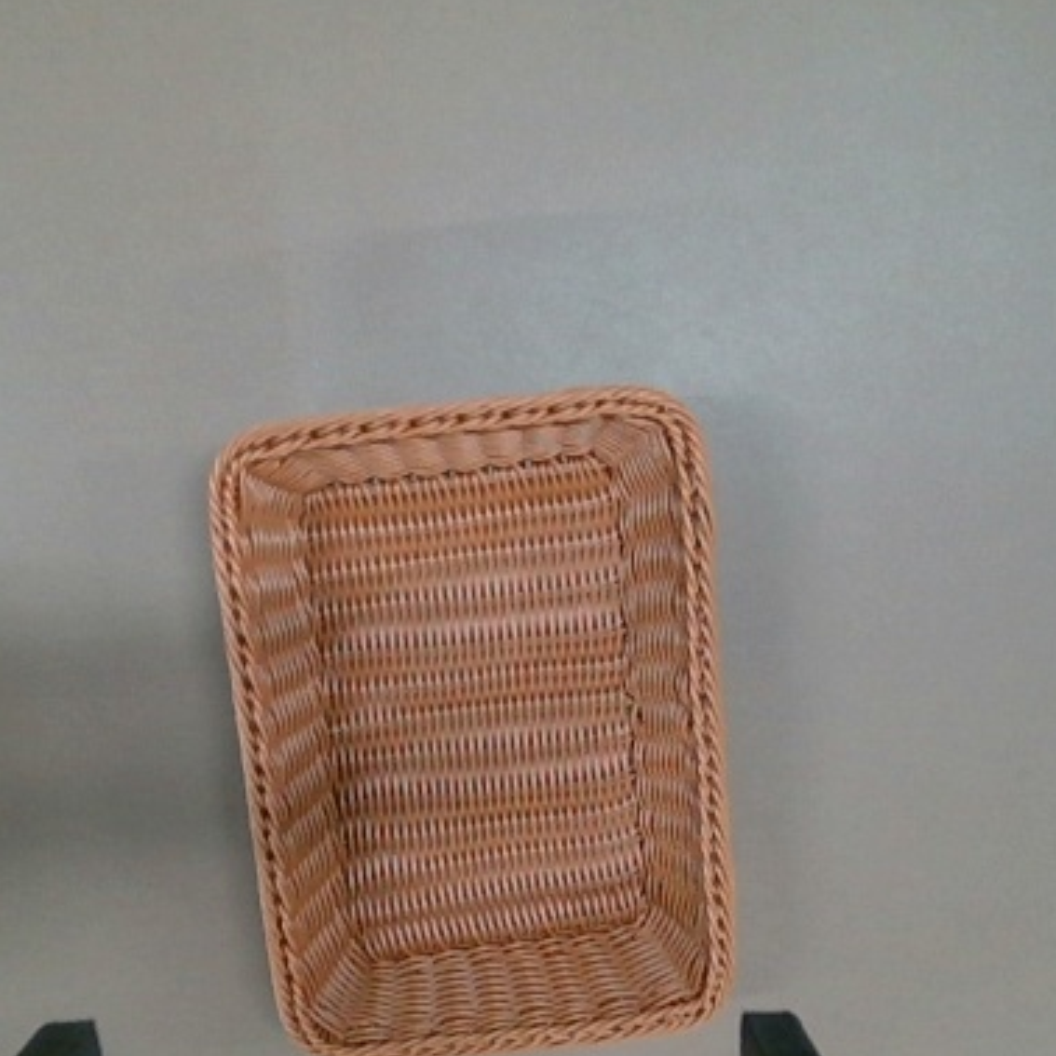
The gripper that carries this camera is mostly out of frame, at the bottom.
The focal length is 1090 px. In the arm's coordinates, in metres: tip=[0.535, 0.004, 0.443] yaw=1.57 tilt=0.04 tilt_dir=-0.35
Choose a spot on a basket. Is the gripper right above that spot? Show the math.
Basket: at (467, 588)
Spot straight below the gripper: (479, 624)
Offset right in the image ~ -0.006 m
Offset up in the image ~ 0.020 m
Image right, in the arm's axes = (cos(yaw), sin(yaw)) = (cos(1.57), sin(1.57)) = (0.001, 1.000)
Image up, in the arm's axes = (-sin(yaw), cos(yaw)) = (-1.000, 0.001)
Move = offset right * image right + offset up * image up = -0.006 * (0.001, 1.000) + 0.020 * (-1.000, 0.001) = (-0.020, -0.006) m
New position = tip + move = (0.535, 0.004) + (-0.020, -0.006) = (0.515, -0.002) m
Distance to move = sqrt((-0.020)**2 + (-0.006)**2) = 0.021 m
Lined up (within 0.02 m)? 0.021 >= 0.02, so no
